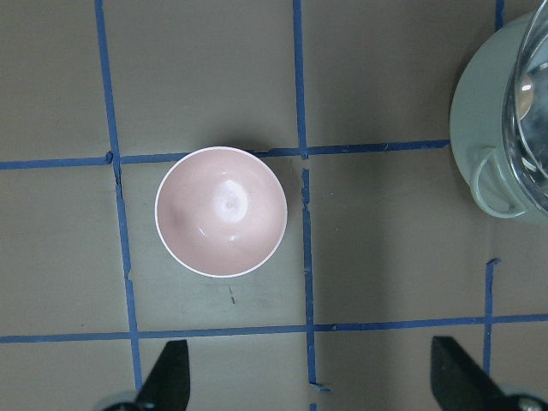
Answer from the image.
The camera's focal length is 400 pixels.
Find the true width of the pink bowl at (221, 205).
~14.8 cm.
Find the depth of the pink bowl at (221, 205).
~50.3 cm.
